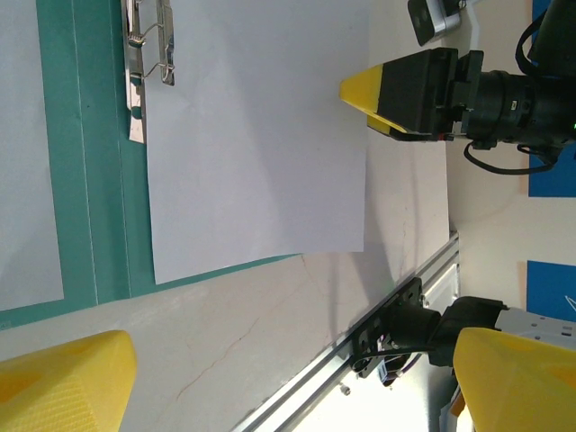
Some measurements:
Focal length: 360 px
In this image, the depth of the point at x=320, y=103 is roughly 38.2 centimeters.
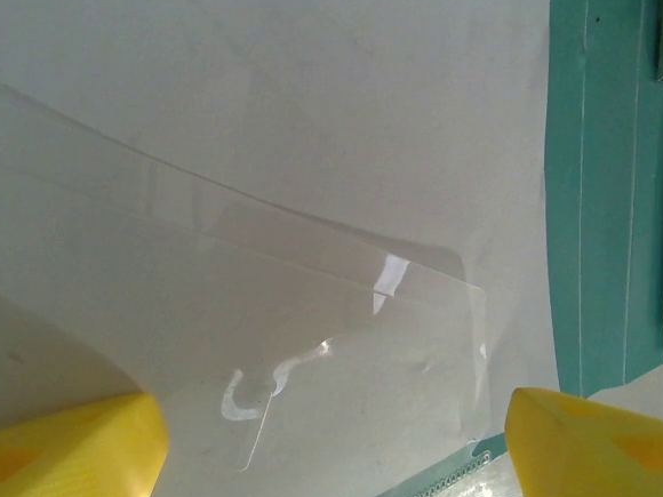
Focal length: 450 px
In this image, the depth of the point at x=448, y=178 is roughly 11.1 centimeters.
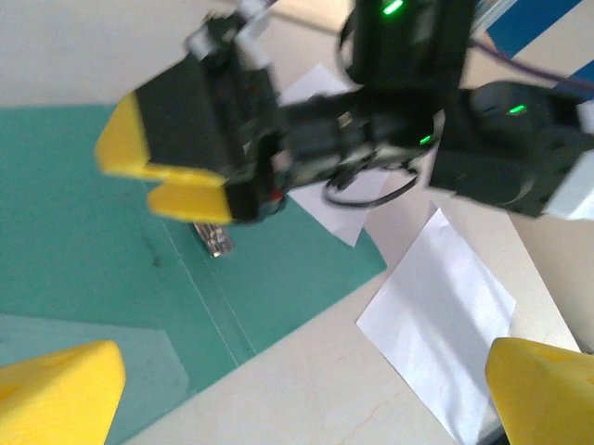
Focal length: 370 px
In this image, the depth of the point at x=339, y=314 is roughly 41.8 centimeters.
